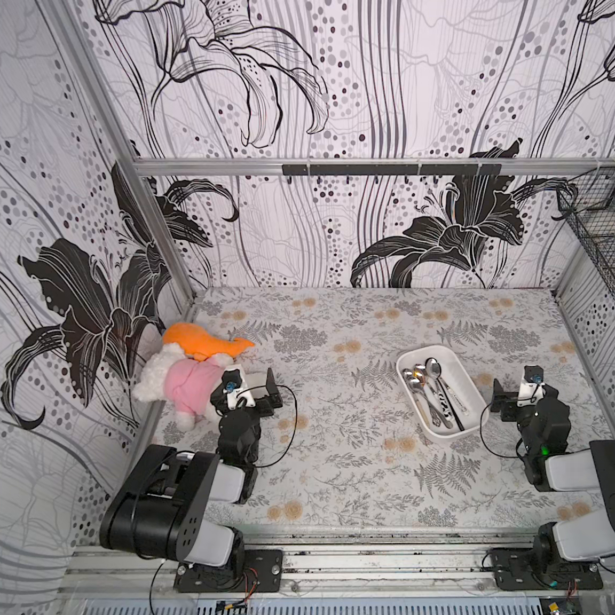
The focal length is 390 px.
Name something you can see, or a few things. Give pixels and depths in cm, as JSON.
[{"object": "silver spoon white doraemon handle", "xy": [412, 381], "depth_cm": 99.9}, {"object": "silver spoon spotted handle", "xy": [443, 404], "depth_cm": 95.8}]
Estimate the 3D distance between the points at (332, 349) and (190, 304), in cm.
51.4
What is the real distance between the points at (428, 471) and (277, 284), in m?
0.728
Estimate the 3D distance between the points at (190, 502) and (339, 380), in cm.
59.6
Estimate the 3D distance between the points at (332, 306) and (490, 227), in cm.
51.2
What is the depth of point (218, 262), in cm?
119.1
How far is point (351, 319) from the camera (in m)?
1.174
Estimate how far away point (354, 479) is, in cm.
87.1
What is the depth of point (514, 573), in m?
0.741
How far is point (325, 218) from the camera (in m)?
1.079
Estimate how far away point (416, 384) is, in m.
0.997
